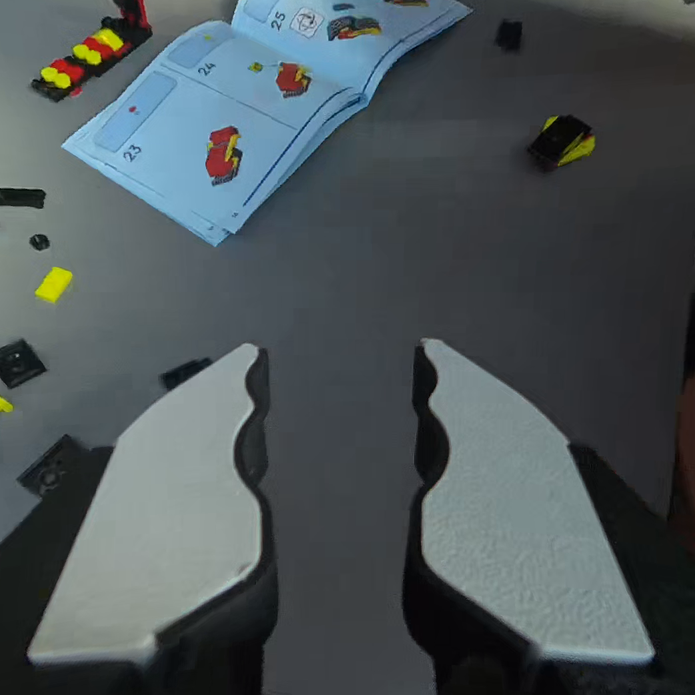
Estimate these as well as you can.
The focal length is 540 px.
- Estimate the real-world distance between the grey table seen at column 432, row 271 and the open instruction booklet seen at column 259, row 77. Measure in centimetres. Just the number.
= 14.2
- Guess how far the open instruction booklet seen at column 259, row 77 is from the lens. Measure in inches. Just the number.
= 11.8
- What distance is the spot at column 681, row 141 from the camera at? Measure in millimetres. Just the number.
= 343
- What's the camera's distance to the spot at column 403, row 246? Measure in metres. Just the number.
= 0.279
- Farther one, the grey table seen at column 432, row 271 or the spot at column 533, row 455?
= grey table seen at column 432, row 271
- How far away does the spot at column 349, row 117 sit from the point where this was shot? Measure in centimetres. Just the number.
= 31.8
